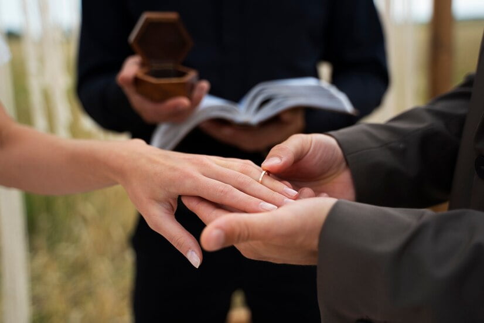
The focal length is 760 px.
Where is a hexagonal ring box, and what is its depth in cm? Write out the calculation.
Location: (163, 56)
Edge pixels: (156, 12), (169, 97)
Size in the image = √((169 − 156)² + (97 − 12)²) = 86 px
True size ≈ 11.8 cm
Distance = focal length × true size ÷ size in the image = 760 × 11.8 ÷ 86 = 104.3 cm
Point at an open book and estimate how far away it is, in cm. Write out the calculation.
Location: (256, 107)
Edge pixels: (153, 133), (337, 89)
Size in the image = √((337 − 153)² + (133 − 89)²) = 189 px
True size ≈ 26.2 cm
Distance = focal length × true size ÷ size in the image = 760 × 26.2 ÷ 189 = 105.4 cm
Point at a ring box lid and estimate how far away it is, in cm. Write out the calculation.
Location: (160, 38)
Edge pixels: (134, 28), (189, 50)
Size in the image = √((189 − 134)² + (50 − 28)²) = 59 px
True size ≈ 8.1 cm
Distance = focal length × true size ÷ size in the image = 760 × 8.1 ÷ 59 = 104.3 cm
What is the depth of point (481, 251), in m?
0.695
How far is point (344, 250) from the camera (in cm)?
70.6
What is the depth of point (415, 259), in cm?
69.9
